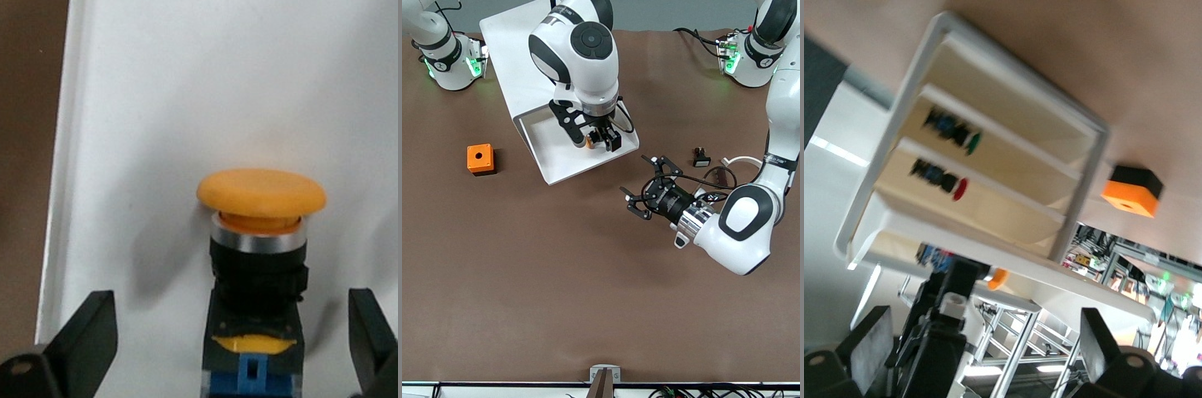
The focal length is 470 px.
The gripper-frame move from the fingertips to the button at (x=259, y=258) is 0.010 m to the right, 0.025 m up and 0.022 m back.
